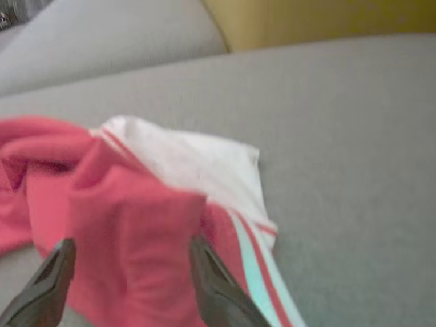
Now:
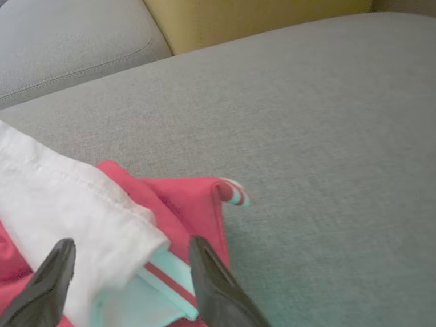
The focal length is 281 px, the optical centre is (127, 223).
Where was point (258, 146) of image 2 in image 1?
[333, 136]
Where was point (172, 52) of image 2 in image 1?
[228, 50]
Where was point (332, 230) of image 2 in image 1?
[407, 217]
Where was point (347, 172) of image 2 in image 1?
[421, 168]
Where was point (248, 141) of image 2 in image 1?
[323, 131]
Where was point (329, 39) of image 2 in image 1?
[401, 52]
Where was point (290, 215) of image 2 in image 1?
[366, 199]
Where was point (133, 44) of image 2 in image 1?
[193, 40]
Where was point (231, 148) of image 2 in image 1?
[306, 135]
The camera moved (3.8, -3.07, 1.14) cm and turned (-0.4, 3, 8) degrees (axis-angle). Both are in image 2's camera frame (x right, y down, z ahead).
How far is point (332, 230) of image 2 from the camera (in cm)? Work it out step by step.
In image 1: (407, 217)
Lens distortion: too large to triangulate
Depth ≈ 15.3 cm
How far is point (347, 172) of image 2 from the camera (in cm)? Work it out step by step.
In image 1: (421, 168)
Lens distortion: too large to triangulate
Depth ≈ 17.2 cm
